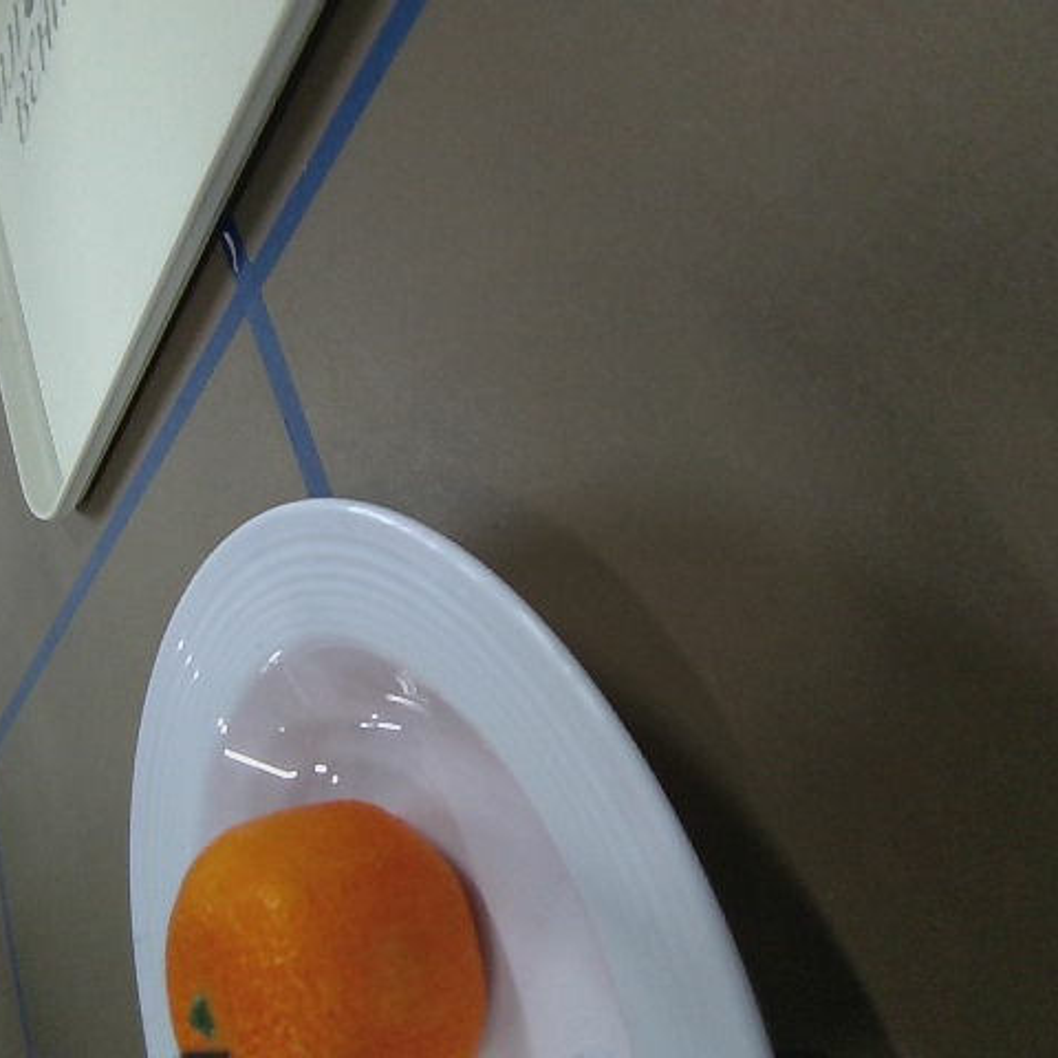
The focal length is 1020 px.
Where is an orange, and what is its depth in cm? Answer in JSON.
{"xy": [322, 926], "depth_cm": 19.1}
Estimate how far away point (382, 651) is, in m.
0.202
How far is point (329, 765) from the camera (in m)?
0.250
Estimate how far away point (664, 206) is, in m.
0.180
